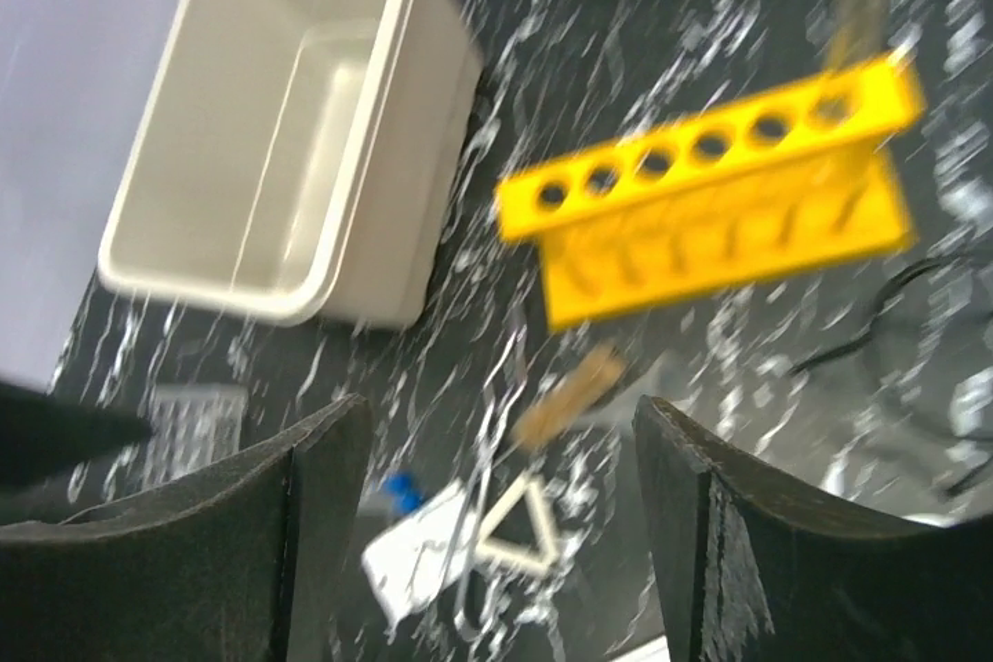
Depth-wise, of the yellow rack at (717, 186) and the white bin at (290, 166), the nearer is the yellow rack.
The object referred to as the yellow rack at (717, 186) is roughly 23 centimeters long.
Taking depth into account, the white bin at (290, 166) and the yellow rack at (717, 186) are 39 centimeters apart.
